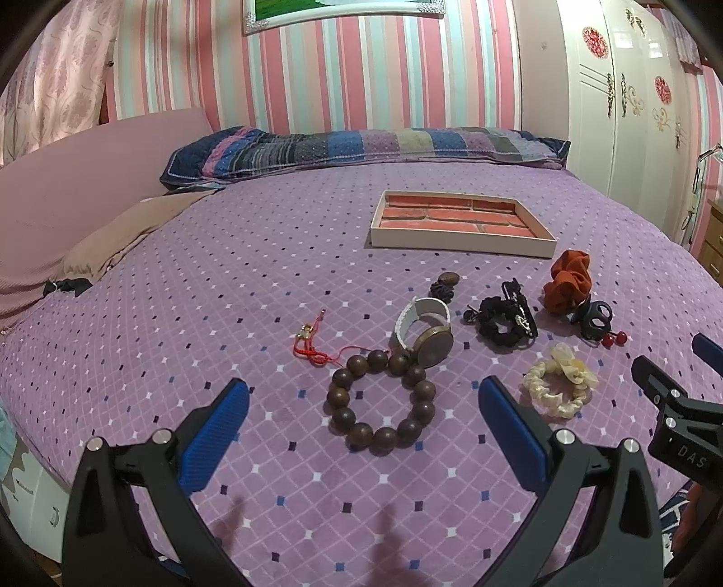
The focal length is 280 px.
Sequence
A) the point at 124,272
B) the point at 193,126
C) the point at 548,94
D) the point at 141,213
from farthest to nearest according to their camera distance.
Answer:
the point at 193,126 > the point at 548,94 > the point at 141,213 > the point at 124,272

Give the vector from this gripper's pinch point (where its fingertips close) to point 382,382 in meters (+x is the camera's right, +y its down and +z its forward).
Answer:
(0.019, 0.044, 0.117)

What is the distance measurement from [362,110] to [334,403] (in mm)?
1895

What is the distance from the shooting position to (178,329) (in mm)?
316

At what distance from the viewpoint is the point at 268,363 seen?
0.27 meters

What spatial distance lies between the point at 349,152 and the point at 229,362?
1.15 meters

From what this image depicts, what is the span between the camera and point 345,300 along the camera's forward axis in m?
0.35

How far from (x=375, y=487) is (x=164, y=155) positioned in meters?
1.77

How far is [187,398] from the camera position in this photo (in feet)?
0.77

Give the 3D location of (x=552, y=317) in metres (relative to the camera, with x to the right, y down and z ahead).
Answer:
(0.236, 0.026, 0.287)

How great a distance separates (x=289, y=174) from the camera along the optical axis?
3.797 feet

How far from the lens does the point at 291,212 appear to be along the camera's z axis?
0.68 meters

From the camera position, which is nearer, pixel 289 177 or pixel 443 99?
pixel 289 177

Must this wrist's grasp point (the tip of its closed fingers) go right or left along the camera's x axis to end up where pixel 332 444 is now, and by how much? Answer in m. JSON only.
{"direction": "left", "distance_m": 0.024}

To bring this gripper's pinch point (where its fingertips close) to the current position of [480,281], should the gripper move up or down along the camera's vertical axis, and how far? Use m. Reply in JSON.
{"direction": "up", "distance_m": 0.056}

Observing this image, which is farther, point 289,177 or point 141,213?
point 289,177

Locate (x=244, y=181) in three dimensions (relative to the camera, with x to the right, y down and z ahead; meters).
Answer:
(-0.566, -0.552, 1.173)

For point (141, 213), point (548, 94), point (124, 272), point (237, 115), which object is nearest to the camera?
point (124, 272)

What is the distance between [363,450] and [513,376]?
0.15 meters

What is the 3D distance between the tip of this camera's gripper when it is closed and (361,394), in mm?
120

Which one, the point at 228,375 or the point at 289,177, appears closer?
the point at 228,375

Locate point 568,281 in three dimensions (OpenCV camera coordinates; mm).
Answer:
(225, -16, 243)

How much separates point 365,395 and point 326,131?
189.0 cm

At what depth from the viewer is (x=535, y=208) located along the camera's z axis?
0.62 metres

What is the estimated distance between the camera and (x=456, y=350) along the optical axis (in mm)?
266

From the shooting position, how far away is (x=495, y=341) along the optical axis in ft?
0.85

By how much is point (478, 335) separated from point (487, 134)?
55.63 inches
